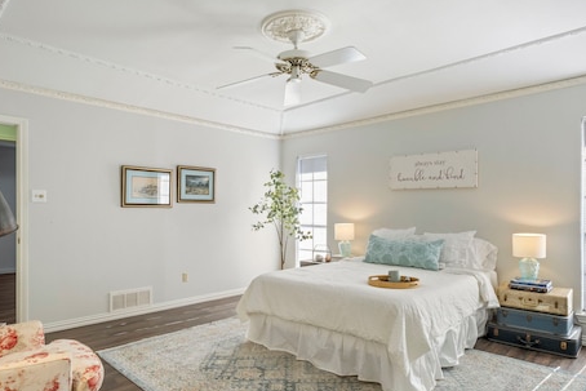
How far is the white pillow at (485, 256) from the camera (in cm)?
420.7
